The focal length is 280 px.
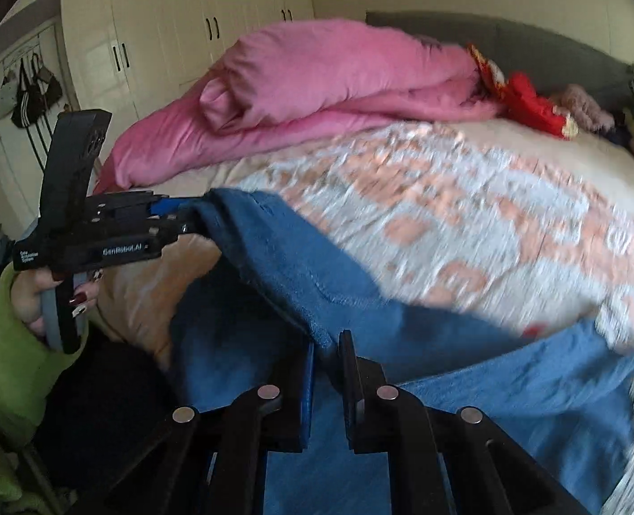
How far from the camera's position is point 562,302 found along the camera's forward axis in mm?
196

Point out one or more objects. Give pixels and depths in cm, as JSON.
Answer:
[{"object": "pants", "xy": [464, 379], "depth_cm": 13.4}]

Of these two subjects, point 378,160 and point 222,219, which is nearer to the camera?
point 222,219

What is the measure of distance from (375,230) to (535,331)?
20.7 centimetres

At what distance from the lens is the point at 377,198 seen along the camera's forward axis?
1.166 feet

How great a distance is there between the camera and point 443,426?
6.2cm

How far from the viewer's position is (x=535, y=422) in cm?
10.8

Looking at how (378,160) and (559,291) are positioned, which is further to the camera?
(378,160)

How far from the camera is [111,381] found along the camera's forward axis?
0.647ft

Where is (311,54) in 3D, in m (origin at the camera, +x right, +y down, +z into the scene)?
(-0.015, -0.380, 0.410)

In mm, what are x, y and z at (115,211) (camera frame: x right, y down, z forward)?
(-173, -42, 188)

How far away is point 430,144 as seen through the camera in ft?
1.56

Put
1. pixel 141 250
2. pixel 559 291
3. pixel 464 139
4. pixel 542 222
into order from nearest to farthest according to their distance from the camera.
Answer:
1. pixel 141 250
2. pixel 559 291
3. pixel 542 222
4. pixel 464 139

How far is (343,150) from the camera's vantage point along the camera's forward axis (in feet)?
1.64

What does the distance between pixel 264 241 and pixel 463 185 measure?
1.102 ft

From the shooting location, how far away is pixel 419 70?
545mm

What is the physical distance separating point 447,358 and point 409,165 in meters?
0.35

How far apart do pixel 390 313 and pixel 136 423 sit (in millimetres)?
241
